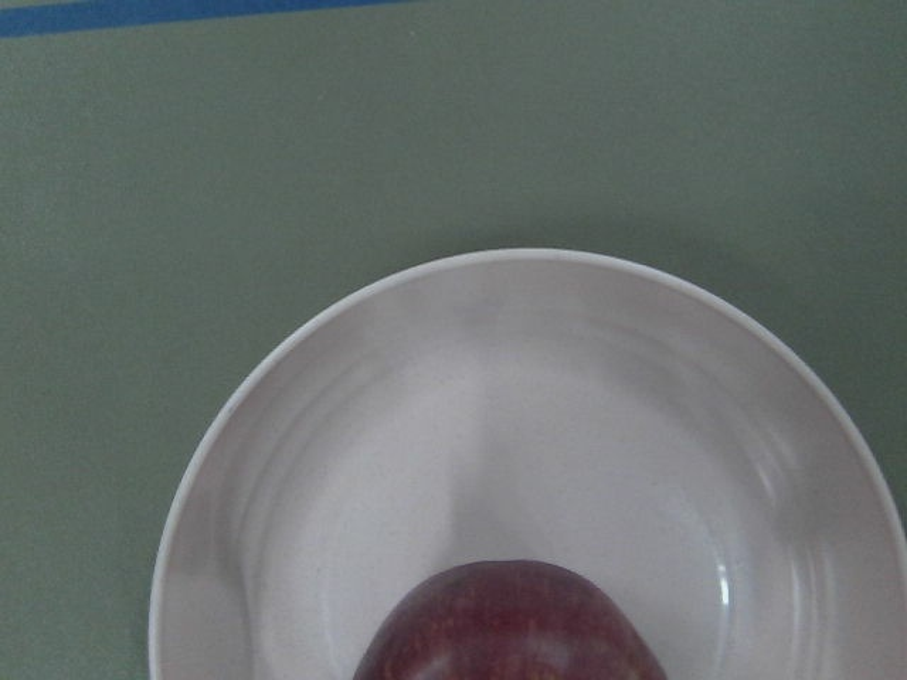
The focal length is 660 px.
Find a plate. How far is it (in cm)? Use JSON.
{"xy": [567, 383], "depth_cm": 19.8}
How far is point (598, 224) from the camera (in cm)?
20.7
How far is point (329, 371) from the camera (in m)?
0.189
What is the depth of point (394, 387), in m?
0.197
